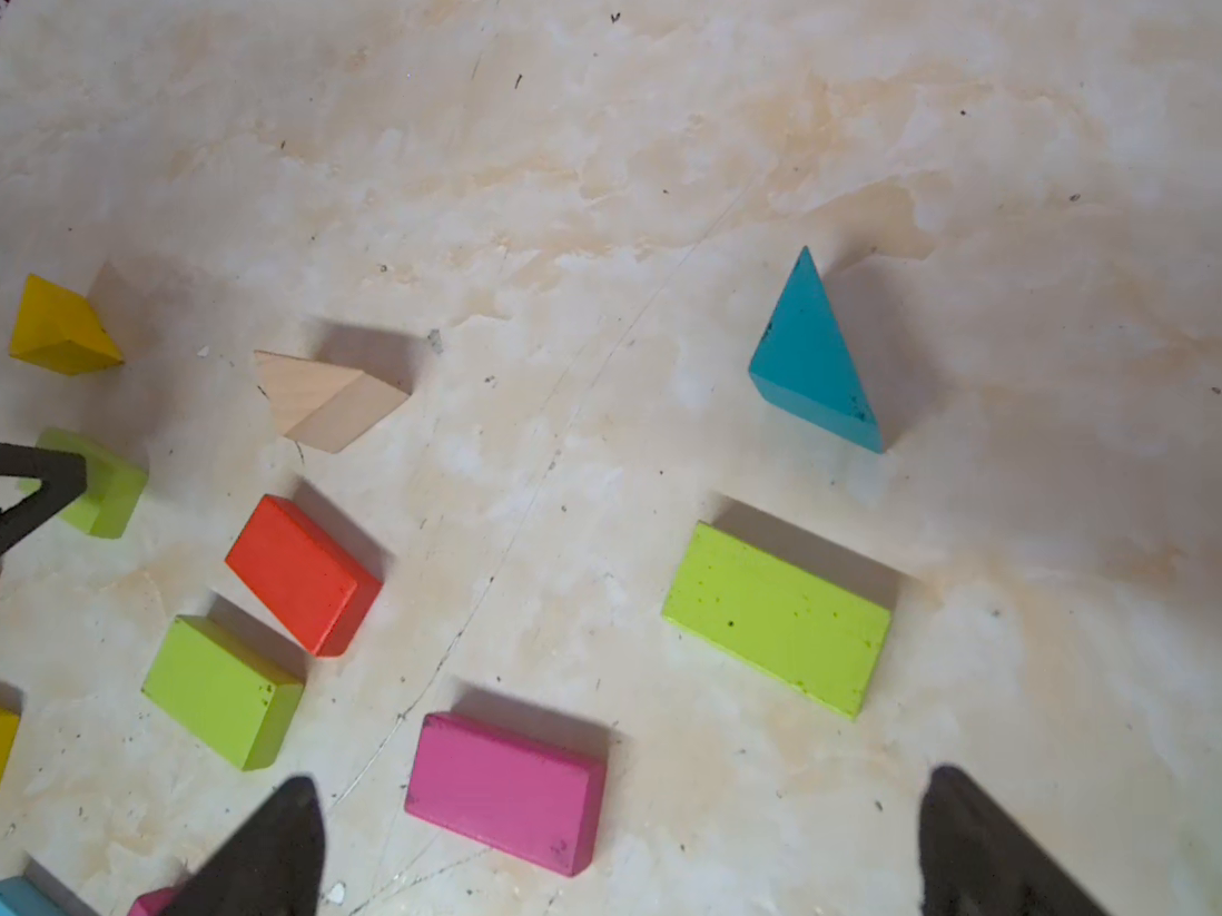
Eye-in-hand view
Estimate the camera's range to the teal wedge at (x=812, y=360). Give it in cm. About 21.3 cm from the camera.
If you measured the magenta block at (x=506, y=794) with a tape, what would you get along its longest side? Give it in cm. It measures roughly 6.2 cm.
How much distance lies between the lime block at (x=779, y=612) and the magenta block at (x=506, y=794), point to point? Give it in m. Around 0.097 m, point to point.
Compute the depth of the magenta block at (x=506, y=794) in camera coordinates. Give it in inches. Somewhere near 8.9 in.
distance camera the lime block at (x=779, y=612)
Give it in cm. 21.2 cm or so.
